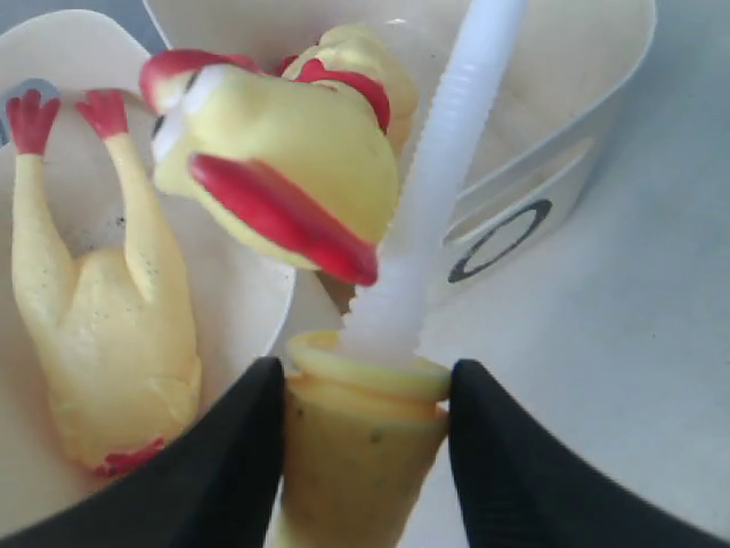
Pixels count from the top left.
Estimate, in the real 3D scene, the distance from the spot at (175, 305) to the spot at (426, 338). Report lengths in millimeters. 144
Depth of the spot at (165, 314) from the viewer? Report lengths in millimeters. 307
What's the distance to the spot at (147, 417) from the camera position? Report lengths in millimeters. 296
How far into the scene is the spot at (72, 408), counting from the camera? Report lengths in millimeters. 289
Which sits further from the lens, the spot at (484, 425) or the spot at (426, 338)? spot at (426, 338)
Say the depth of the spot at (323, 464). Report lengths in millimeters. 99
